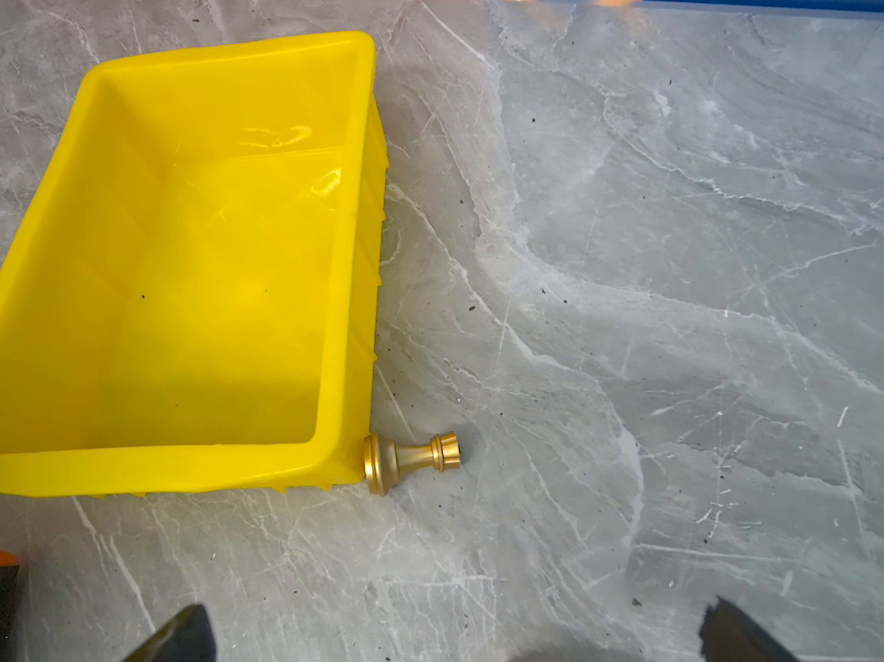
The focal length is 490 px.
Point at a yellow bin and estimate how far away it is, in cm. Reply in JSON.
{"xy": [168, 358], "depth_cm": 29.6}
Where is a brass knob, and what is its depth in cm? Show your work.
Pixel: (393, 460)
Edge pixels: (364, 463), (460, 463)
Span in pixels = 460 - 364 = 96 px
Real span ~ 4.6 cm
Depth = focal length * real span / span in pixels = 490 * 4.6 / 96 = 23.5 cm
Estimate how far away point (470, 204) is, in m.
0.326
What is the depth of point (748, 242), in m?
0.291
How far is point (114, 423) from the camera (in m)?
0.283
